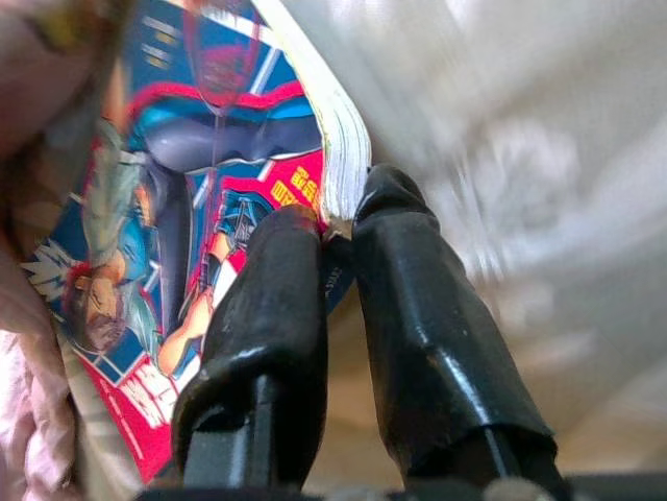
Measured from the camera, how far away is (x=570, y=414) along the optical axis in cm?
10.3

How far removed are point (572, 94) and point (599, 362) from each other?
6.1 centimetres

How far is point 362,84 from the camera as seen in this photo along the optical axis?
113mm

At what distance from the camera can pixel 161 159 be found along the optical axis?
16.8 centimetres

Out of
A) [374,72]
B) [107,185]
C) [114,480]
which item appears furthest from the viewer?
[114,480]

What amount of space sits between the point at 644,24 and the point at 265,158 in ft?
0.314

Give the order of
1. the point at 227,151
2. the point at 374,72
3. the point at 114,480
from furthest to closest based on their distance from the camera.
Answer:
the point at 114,480
the point at 227,151
the point at 374,72

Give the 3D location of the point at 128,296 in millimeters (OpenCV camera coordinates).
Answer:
(-98, 25, 204)

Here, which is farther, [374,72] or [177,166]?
[177,166]

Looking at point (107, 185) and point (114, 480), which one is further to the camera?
point (114, 480)

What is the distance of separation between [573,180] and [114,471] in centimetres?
28.6

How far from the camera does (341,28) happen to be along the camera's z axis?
117 millimetres

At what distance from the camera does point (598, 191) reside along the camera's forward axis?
0.090 metres

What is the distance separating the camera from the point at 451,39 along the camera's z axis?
10.3 centimetres

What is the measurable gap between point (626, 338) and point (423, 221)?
0.171ft

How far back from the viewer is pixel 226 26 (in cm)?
13.2

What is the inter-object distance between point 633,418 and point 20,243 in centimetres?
29.2

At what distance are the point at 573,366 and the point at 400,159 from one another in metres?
0.067

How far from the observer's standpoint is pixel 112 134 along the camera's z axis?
19.5 centimetres

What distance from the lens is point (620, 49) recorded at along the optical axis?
83 millimetres

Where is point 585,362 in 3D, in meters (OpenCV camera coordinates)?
(0.061, 0.028, 0.098)

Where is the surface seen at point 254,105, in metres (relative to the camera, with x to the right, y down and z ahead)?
(-0.023, -0.044, 0.130)

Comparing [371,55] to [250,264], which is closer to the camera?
[250,264]
